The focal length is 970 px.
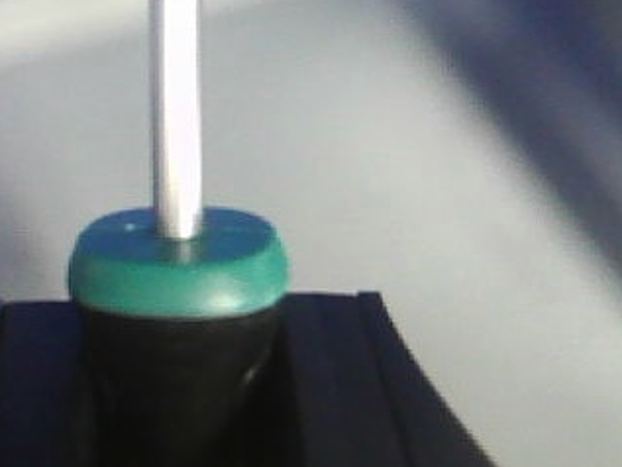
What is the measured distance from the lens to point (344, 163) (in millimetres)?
251

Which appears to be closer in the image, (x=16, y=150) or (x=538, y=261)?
(x=16, y=150)

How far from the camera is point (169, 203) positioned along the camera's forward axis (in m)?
0.099

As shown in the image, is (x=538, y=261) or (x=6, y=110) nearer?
(x=6, y=110)

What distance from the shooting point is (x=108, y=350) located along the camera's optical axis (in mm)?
94

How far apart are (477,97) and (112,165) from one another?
11.2cm

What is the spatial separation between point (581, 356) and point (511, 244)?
0.103 feet

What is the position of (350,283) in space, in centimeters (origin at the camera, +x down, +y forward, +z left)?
(1.2, 23.6, -0.9)

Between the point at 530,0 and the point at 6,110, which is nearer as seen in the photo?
the point at 6,110

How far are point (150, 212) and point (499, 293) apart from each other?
15.9cm

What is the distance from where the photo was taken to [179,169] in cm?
9.8

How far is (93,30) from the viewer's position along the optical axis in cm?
23.7

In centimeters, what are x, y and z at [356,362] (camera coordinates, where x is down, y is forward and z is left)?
(1.2, 9.4, -0.4)

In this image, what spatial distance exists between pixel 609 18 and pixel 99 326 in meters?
0.266

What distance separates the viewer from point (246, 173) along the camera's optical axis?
0.238m

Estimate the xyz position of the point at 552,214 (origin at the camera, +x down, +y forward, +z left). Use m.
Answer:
(-0.006, 0.272, -0.064)

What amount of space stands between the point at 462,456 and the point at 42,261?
0.463ft

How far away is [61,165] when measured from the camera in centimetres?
21.8

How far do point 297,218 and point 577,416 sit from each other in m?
0.080

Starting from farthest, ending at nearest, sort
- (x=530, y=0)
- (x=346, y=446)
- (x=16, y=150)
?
1. (x=530, y=0)
2. (x=16, y=150)
3. (x=346, y=446)

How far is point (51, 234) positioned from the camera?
21.1 cm

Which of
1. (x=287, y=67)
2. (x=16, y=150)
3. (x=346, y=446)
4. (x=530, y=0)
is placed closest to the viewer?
(x=346, y=446)

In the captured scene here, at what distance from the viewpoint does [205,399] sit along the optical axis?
9.7cm
